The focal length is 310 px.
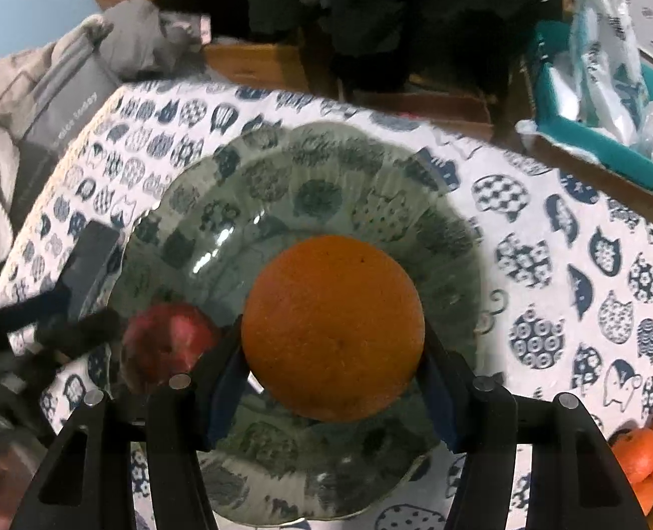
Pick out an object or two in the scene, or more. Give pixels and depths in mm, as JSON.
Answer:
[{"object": "bench", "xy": [569, 273], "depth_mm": 152}]

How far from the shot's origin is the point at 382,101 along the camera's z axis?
1.977ft

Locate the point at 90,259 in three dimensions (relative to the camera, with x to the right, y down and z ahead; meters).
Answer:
(-0.249, -0.001, 0.257)

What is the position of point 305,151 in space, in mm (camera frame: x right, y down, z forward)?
(-17, -91, 236)

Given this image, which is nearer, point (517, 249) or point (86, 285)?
point (517, 249)

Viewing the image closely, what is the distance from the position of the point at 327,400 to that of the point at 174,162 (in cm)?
28.5

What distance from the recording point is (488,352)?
15.0cm

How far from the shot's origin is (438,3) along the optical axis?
313 mm

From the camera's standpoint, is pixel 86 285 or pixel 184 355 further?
pixel 86 285

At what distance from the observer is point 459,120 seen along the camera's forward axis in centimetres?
50.7

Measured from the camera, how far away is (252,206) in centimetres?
24.4

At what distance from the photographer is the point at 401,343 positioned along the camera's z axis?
8.7 centimetres

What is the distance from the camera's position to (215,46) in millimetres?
632

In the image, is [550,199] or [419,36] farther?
[419,36]

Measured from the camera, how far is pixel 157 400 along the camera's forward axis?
6.5 centimetres

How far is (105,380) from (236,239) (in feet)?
0.583

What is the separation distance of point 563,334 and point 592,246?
2.94 inches

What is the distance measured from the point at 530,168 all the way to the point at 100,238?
1.322 feet
